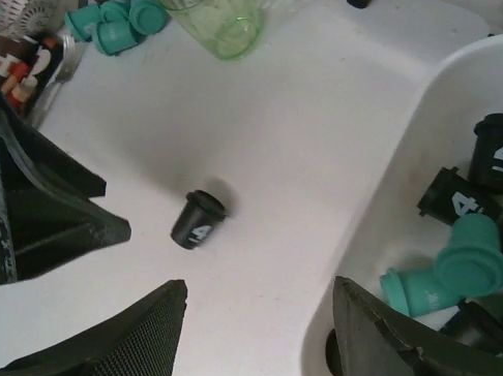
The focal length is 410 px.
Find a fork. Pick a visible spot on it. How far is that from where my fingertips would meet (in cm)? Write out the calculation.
Where the fingertips would meet: pixel (243, 291), depth ≈ 14.9 cm
Fork: pixel (72, 51), depth ≈ 49.6 cm
Forward = object depth - fingertip depth = 49.6 - 14.9 = 34.7 cm
Right of the fingertips ≈ -22.3 cm
Down from the fingertips ≈ -25.4 cm
Distance = √(forward² + right² + down²) = √(34.7² + (-22.3)² + (-25.4)²) = 48.4 cm
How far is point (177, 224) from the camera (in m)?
0.334
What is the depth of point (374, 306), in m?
0.111
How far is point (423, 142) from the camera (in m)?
0.253
